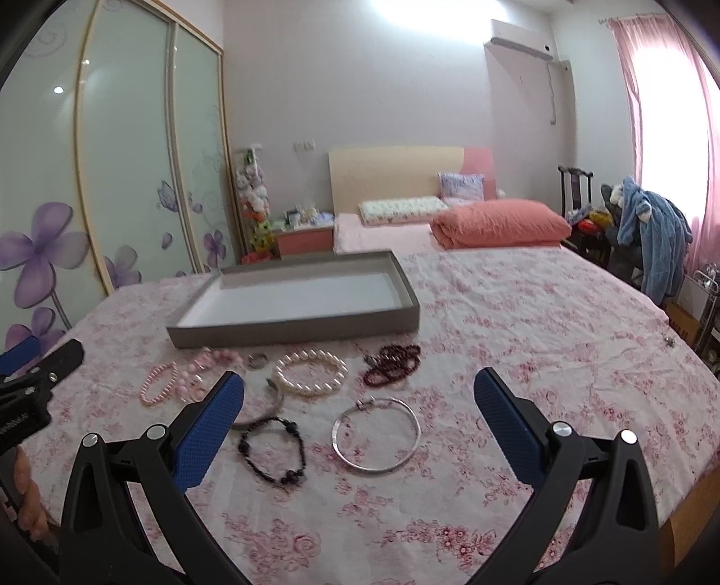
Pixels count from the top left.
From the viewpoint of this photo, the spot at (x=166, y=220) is 1.27 metres away.
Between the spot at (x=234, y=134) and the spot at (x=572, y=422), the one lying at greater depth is the spot at (x=234, y=134).
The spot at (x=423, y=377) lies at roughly 0.25 metres from the camera.
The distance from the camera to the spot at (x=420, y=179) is 2.20 metres.
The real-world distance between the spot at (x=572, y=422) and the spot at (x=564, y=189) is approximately 2.60 metres.
